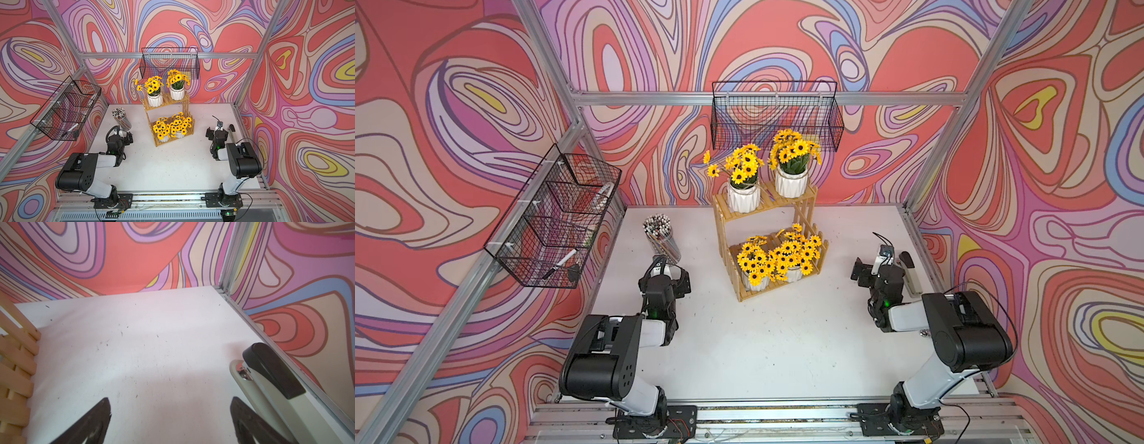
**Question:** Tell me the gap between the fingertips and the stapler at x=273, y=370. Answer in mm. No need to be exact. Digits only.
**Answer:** 126

